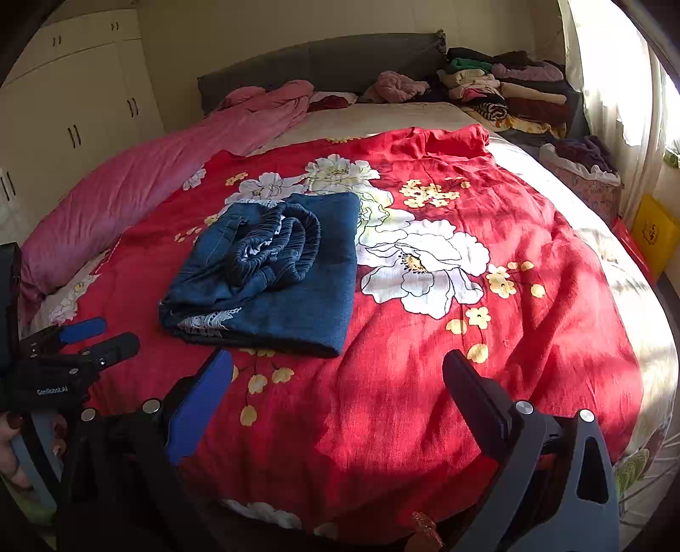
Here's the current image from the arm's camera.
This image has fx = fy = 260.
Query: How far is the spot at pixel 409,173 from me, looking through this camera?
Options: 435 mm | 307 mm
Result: 435 mm
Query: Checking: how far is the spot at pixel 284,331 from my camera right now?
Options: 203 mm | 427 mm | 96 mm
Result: 203 mm
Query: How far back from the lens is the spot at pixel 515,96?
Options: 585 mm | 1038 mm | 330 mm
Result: 1038 mm
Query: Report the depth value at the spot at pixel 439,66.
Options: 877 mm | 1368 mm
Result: 1368 mm
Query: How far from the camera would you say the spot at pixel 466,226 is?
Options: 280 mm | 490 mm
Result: 280 mm
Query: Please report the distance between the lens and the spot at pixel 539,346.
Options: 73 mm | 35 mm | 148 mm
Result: 148 mm
